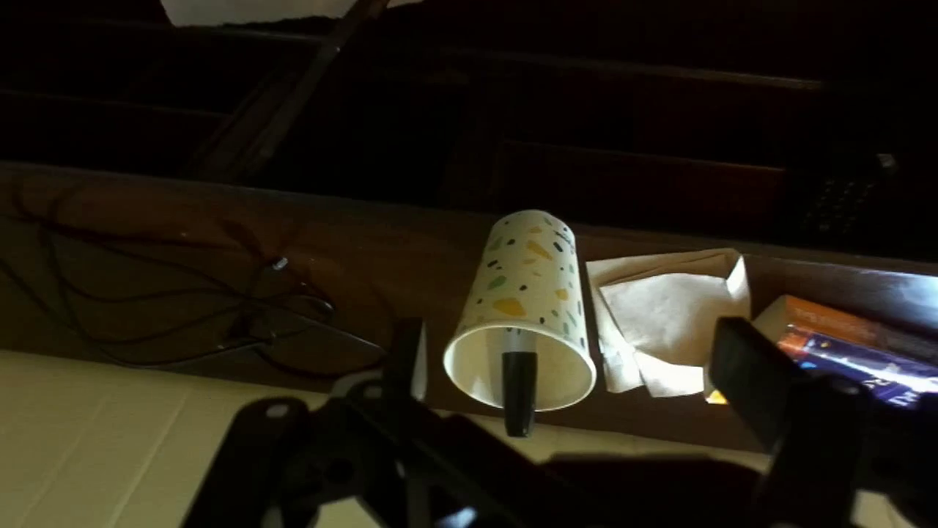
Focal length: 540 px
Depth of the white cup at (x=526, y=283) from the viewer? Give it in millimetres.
305
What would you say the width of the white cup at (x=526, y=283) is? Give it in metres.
0.077
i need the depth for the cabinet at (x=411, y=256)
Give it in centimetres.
42.0
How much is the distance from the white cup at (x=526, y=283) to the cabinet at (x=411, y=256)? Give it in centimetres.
14.0
